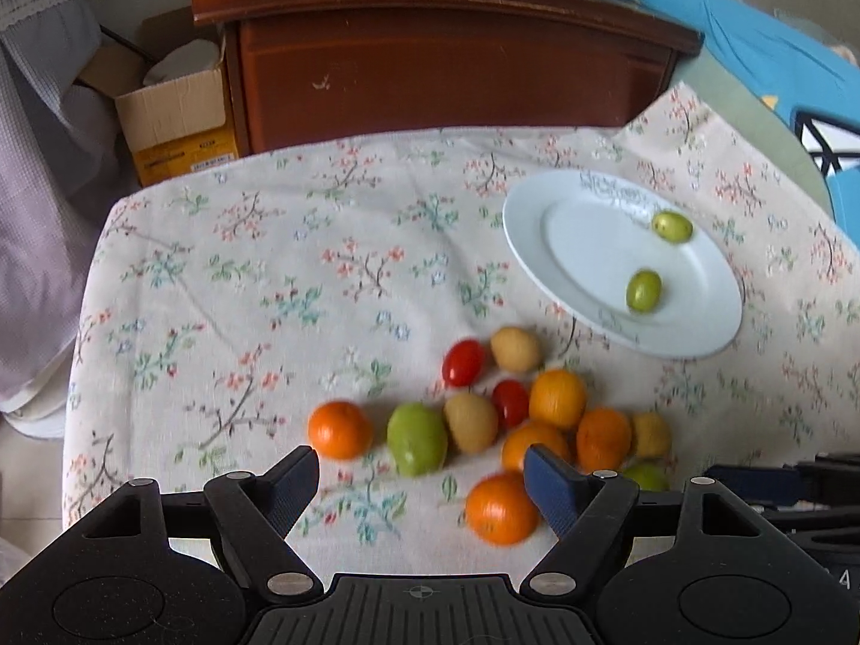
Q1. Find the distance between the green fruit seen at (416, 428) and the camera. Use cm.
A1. Looks like 19.9cm.

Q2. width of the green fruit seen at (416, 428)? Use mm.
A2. Just about 28mm.

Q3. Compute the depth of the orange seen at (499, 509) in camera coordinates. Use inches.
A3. The camera is 6.9in from the orange seen at (499, 509).

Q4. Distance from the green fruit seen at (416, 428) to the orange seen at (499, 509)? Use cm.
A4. Roughly 5.2cm.

